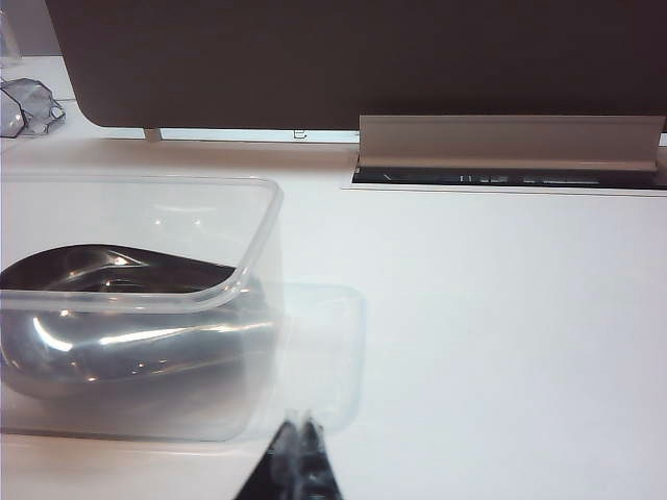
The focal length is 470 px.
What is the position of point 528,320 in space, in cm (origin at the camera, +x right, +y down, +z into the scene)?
(13.7, 5.2, 34.5)

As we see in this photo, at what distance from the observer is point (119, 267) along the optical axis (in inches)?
12.90

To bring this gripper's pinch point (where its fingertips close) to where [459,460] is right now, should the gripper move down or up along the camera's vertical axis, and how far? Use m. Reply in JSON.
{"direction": "down", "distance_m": 0.075}

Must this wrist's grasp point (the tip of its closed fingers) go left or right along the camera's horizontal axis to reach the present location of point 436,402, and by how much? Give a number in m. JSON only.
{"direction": "right", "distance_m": 0.067}

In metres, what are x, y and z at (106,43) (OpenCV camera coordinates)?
(-0.303, -0.268, 0.620)

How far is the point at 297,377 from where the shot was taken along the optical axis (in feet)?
1.005

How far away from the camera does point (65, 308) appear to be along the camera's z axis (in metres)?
0.219

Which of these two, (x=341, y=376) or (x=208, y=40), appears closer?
(x=341, y=376)

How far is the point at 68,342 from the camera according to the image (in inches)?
9.76

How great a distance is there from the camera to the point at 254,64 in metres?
0.607

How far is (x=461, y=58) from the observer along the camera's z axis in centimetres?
57.0

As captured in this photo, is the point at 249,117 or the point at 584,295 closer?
the point at 584,295

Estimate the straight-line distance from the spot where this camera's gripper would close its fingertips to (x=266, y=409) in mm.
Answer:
201

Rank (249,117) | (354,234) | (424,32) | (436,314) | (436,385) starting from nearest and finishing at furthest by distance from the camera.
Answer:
(436,385) < (436,314) < (354,234) < (424,32) < (249,117)

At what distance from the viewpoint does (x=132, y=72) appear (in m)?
0.636

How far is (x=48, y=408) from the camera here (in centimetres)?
26.9

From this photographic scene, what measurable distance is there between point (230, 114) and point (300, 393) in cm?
46.3

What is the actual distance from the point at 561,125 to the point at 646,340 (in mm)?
339

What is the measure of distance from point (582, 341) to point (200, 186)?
28.0 centimetres

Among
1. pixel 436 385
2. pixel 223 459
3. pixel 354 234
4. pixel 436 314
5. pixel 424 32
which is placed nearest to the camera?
pixel 223 459

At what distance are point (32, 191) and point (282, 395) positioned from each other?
0.744 feet

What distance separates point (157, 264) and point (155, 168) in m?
0.340

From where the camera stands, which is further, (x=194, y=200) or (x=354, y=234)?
(x=354, y=234)

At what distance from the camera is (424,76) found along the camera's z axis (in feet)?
1.922

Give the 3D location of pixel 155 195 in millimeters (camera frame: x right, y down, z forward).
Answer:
(-128, -37, 331)

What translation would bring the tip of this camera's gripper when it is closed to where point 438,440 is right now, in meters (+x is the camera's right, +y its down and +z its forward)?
(0.063, 0.068, 0.166)

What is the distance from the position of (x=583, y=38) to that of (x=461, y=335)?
41.2 centimetres
